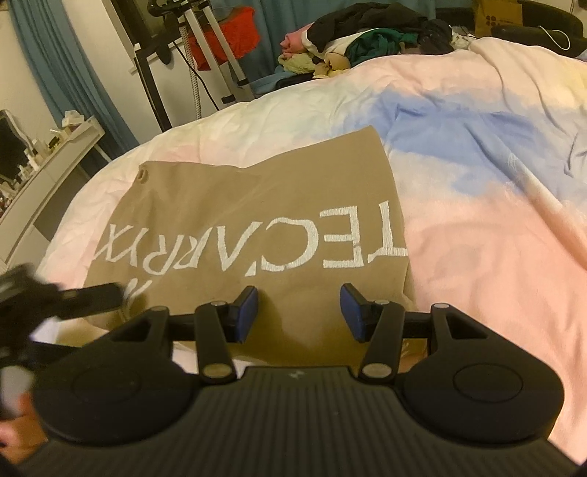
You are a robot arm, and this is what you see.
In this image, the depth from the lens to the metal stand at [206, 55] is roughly 77.9 centimetres.
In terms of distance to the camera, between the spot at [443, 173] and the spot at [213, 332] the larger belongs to the spot at [443, 173].
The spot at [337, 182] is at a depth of 21.6 centimetres.
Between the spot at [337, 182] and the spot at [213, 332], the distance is 16.7 centimetres.
